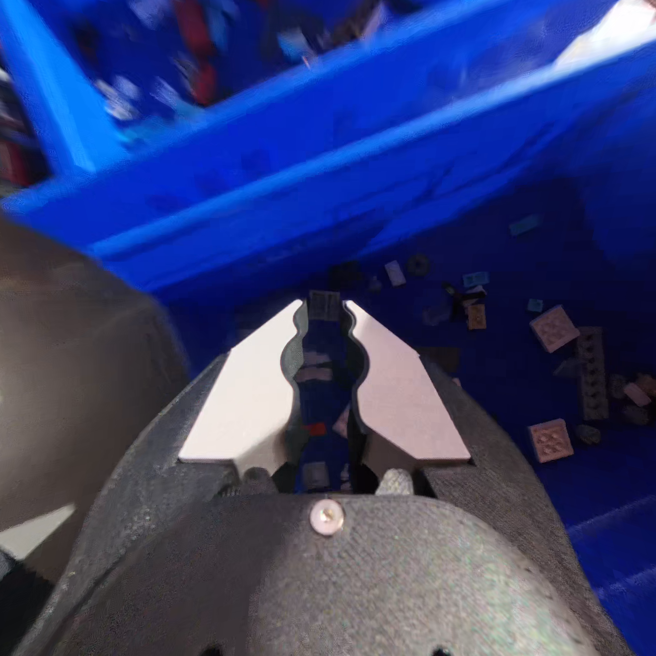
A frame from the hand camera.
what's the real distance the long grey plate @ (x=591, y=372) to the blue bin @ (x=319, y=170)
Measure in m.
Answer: around 0.228 m
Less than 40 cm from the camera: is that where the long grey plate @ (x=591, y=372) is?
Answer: yep
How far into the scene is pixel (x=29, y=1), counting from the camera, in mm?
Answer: around 161 mm
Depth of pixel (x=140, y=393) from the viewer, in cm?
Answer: around 19.6 cm
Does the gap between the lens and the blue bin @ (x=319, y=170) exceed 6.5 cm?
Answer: yep
